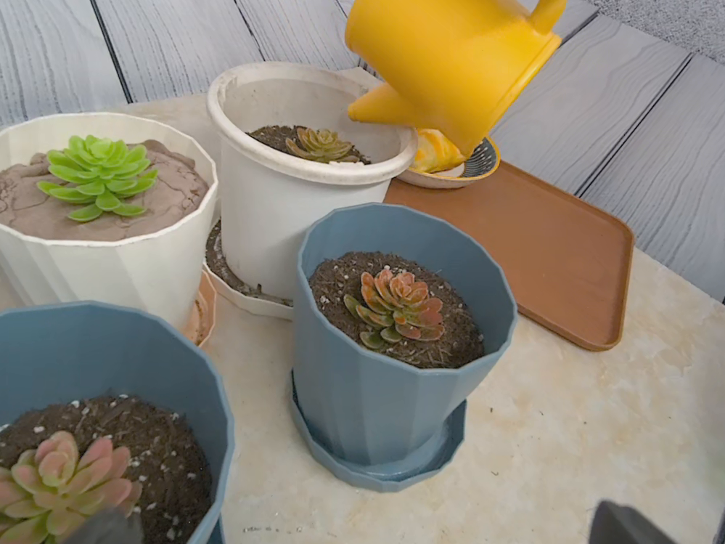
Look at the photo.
How much should the end effector move right or left, up or down, and forward or back to get to the yellow watering can?
right by 6.4 centimetres, up by 5.7 centimetres and forward by 26.3 centimetres
what's the forward distance to the white pot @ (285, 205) from the fingertips along the approach axis
26.5 centimetres
Should the end effector go left or right so it's aligned with the white pot?
left
